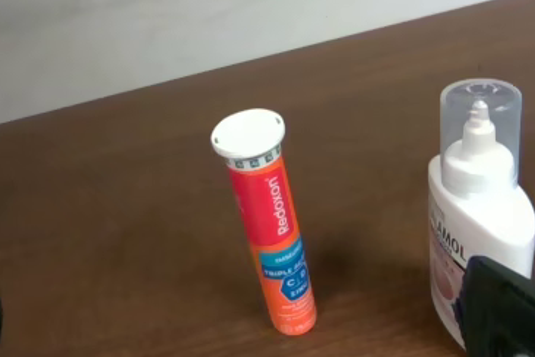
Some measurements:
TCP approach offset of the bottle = 89mm
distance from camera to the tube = 232mm
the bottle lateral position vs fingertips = Right by 104mm
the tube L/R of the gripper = Right
